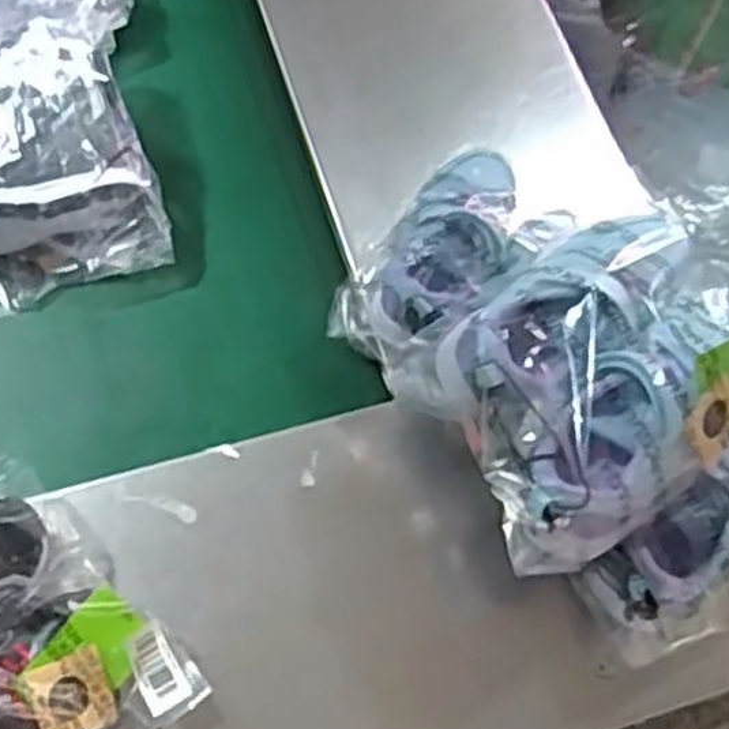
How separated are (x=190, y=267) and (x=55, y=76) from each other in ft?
0.567

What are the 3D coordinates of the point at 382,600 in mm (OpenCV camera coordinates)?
(11, 151, 649)

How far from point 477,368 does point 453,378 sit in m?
0.040

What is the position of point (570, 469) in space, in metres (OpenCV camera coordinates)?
(0.114, 0.058, 0.566)

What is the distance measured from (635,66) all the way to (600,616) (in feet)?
2.968

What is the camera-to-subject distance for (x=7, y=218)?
71.0 cm

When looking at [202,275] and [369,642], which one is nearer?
[369,642]

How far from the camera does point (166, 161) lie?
2.651ft

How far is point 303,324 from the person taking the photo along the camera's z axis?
0.747 metres

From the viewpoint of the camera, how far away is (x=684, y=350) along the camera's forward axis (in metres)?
0.597

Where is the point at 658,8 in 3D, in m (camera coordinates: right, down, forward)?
(0.392, -0.474, 1.339)

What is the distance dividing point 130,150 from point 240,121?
0.473 feet

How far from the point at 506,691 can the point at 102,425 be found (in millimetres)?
326

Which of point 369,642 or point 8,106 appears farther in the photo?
point 8,106

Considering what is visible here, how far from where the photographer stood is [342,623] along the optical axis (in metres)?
0.645

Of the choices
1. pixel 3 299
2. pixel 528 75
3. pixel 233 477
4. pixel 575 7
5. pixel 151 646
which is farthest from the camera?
pixel 575 7

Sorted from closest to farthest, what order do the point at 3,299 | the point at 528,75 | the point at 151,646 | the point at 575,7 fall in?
the point at 151,646
the point at 3,299
the point at 528,75
the point at 575,7

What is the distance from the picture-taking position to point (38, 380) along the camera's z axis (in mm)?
719

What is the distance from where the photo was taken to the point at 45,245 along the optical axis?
2.424 feet

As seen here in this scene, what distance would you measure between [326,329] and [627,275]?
234 mm

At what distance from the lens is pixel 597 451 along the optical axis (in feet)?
1.906

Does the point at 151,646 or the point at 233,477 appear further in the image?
the point at 233,477

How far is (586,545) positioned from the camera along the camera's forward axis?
0.587 metres
